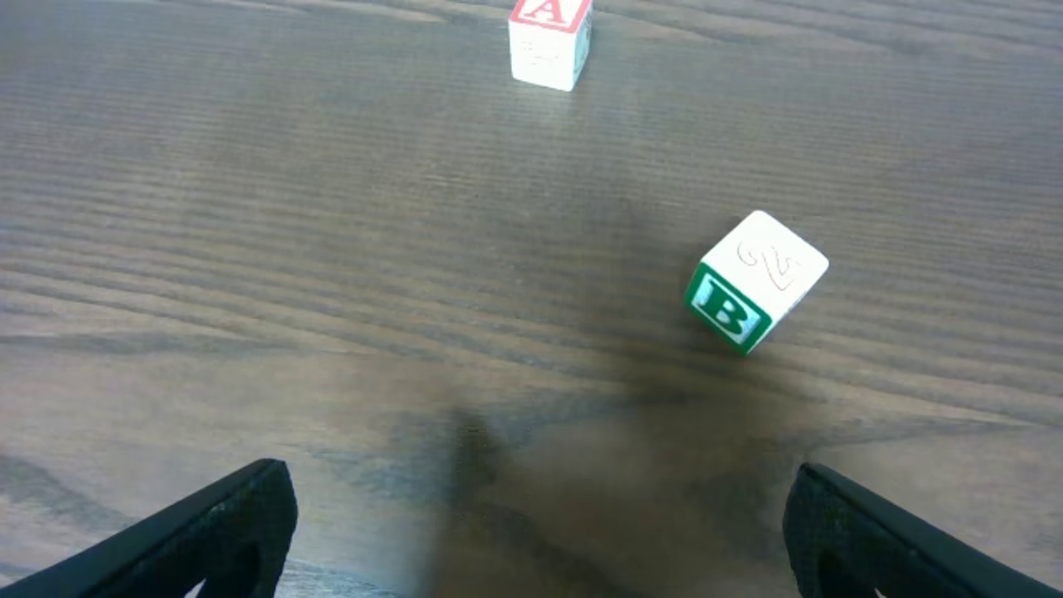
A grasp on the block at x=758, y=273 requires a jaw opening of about 4 centimetres.
